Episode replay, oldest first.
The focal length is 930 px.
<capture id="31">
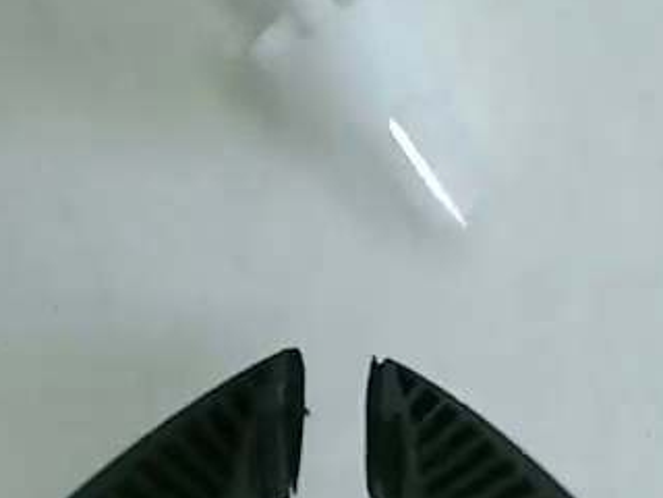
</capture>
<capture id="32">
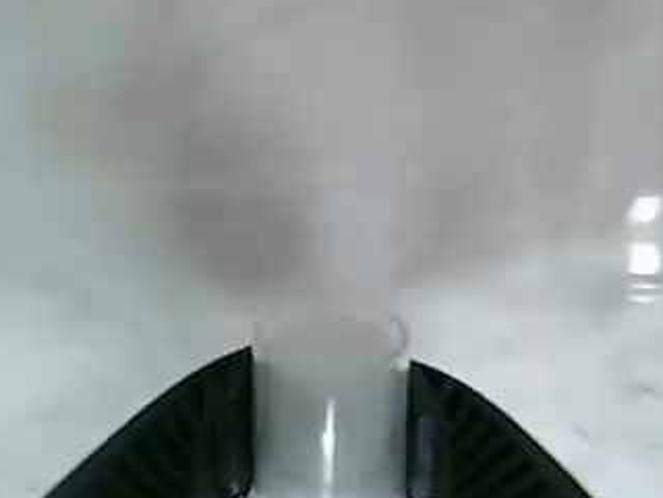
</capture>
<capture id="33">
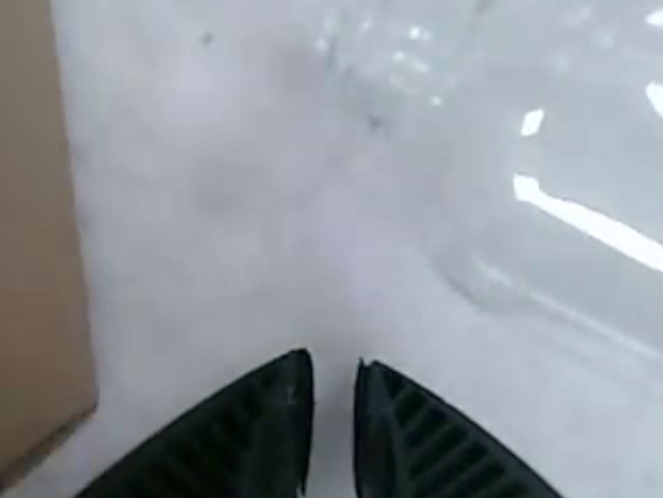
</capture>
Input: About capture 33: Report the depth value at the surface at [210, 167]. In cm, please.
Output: 16.6
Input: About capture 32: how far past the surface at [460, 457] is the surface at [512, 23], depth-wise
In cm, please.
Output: 4.0
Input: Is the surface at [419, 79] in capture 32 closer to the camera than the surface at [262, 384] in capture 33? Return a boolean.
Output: false
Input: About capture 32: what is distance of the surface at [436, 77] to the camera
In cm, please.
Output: 15.7
